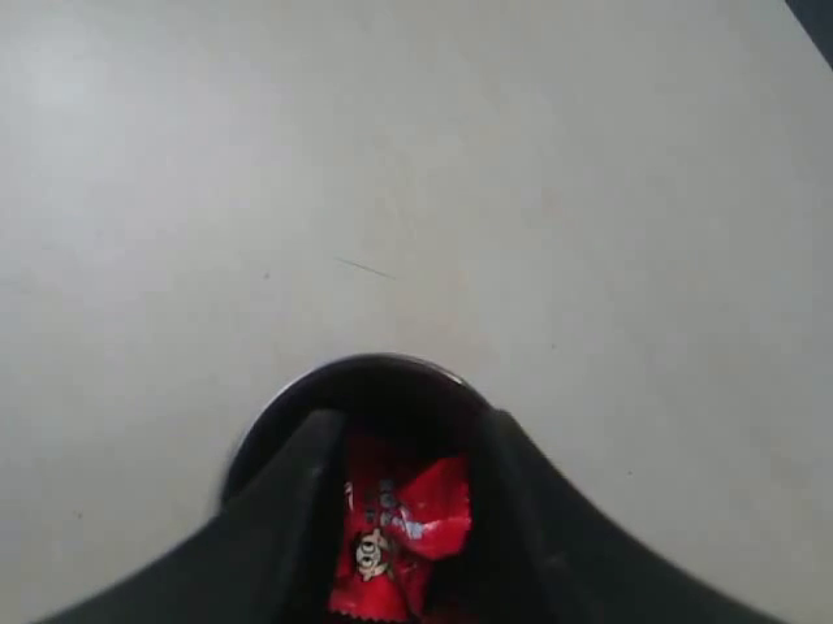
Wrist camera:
* **end effector approach distance the bright red candy:** 1.0 in.
* **planar TCP move to the bright red candy:** Left by 0.0 in / down by 1.3 in.
